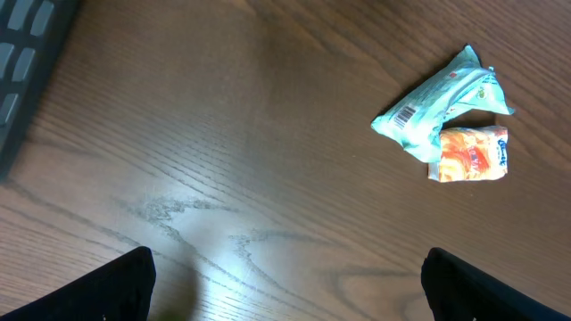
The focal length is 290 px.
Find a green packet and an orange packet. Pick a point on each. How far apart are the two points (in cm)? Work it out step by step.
Green packet: at (442, 101), depth ≈ 26.6 cm
Orange packet: at (470, 153), depth ≈ 29.0 cm
Gap in the image plane ≈ 6.3 cm
Depth gap = 29.0 - 26.6 = 2.4 cm
Straight-line distance = √(gap in the image plane² + depth gap²) = √(6.3² + 2.4²) = 6.7 cm
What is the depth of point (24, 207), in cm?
27.5
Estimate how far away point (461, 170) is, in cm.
28.9
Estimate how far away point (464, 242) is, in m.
0.342
